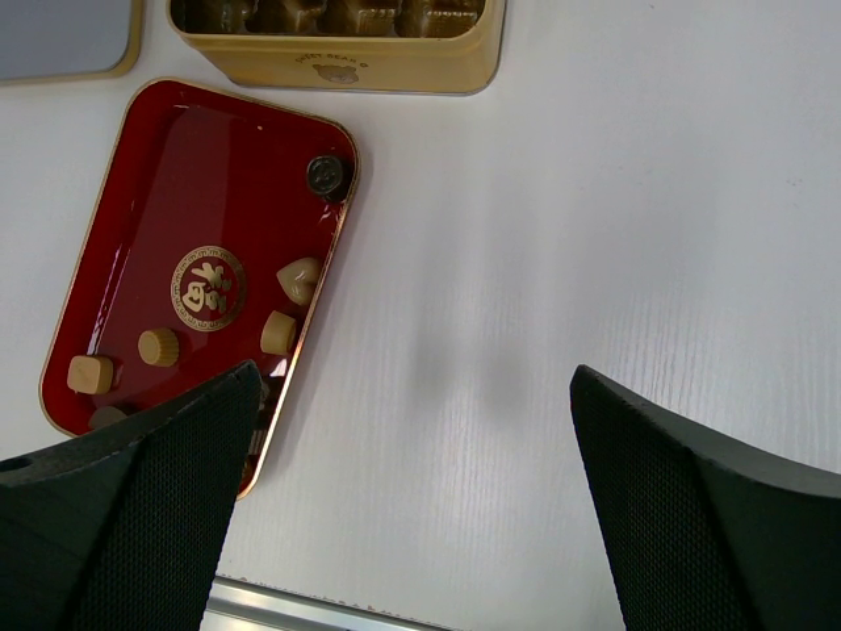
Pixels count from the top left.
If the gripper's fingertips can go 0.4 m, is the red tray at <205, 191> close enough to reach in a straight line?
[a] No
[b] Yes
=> b
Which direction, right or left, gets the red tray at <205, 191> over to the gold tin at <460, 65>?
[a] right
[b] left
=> a
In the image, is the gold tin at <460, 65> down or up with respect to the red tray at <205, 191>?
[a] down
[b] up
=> b
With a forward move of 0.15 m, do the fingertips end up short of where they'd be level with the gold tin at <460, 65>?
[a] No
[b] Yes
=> b
